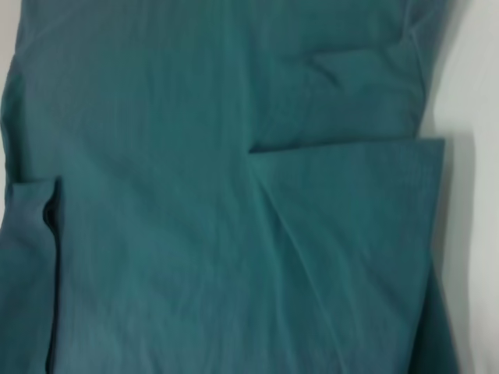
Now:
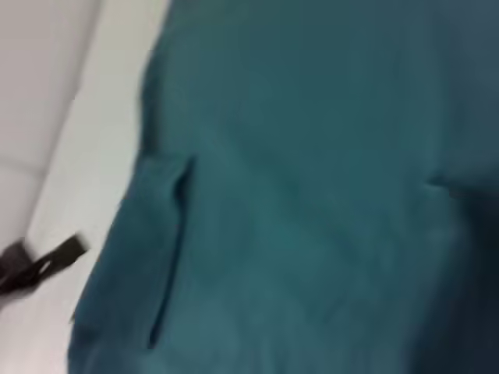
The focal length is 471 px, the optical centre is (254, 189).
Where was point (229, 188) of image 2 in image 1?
[96, 204]
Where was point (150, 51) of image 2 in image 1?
[6, 75]
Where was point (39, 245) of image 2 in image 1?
out of view
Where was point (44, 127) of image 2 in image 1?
out of view
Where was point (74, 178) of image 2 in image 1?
out of view
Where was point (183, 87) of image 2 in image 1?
[41, 108]
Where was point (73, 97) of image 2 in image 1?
out of view
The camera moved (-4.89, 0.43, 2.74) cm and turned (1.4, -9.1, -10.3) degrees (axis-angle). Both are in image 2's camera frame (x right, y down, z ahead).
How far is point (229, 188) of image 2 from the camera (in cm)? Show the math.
Match in image 1: (96, 204)
Lens distortion: small
Corrected for the turn = (96, 204) rotated by (-1.4, 9.1, 10.3) degrees = (174, 194)
Disparity in x = 174 − 229 = -55 px
Pixels from centre = 174 − 254 = -80 px
Depth = (focal length × move right − pixels from centre × move ahead) / disparity = (471 × (-4.89) − (-80) × 2.74) / (-55) = (-2303.19 − (-219.2)) / (-55) = -2083.99 / (-55) = 37.9 cm
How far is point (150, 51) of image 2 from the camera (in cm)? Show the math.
Match in image 1: (6, 75)
Lens distortion: small
Corrected for the turn = (6, 75) rotated by (-1.4, 9.1, 10.3) degrees = (117, 61)
Disparity in x = 117 − 150 = -33 px
Pixels from centre = 117 − 254 = -137 px
Depth = (focal length × move right − pixels from centre × move ahead) / disparity = (471 × (-4.89) − (-137) × 2.74) / (-33) = (-2303.19 − (-375.38)) / (-33) = -1927.81 / (-33) = 58.4 cm
